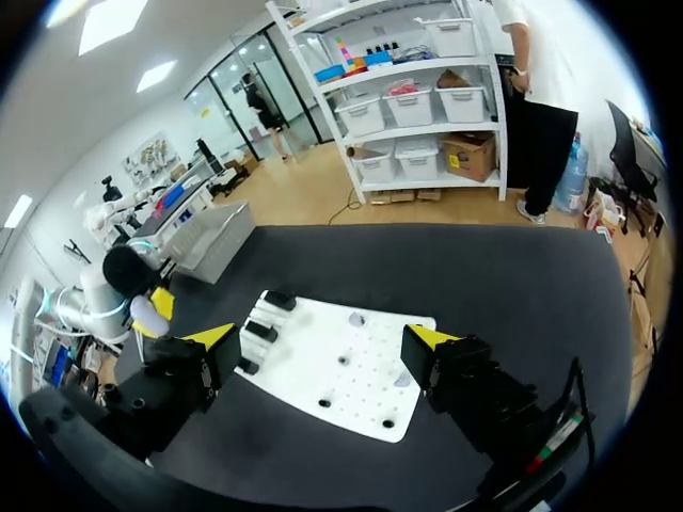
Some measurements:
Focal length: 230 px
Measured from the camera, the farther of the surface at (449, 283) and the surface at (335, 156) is the surface at (335, 156).
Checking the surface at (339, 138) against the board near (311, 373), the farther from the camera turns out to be the surface at (339, 138).
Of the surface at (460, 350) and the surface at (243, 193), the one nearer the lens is the surface at (460, 350).
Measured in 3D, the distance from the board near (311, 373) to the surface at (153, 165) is one hundred ninety-three inches.
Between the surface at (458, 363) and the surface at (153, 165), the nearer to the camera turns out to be the surface at (458, 363).
